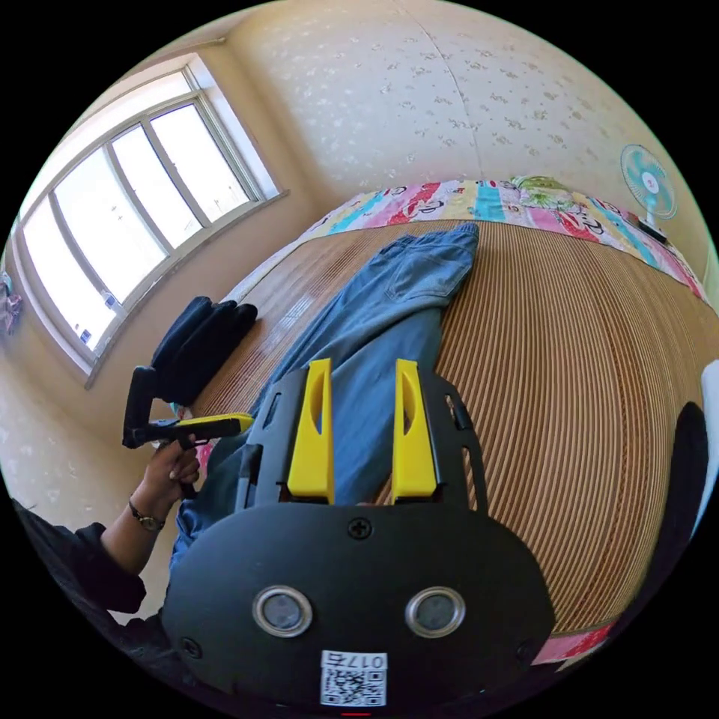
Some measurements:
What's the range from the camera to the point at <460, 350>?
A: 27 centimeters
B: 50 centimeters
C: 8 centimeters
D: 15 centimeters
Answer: A
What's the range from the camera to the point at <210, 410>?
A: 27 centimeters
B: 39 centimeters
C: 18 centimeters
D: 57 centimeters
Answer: B
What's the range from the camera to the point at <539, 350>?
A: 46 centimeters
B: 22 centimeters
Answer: B
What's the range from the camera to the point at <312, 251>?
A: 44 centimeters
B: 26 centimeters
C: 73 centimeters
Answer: C
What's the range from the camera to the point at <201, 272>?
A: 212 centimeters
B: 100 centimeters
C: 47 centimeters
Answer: B
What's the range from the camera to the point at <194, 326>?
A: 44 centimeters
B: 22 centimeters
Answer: A
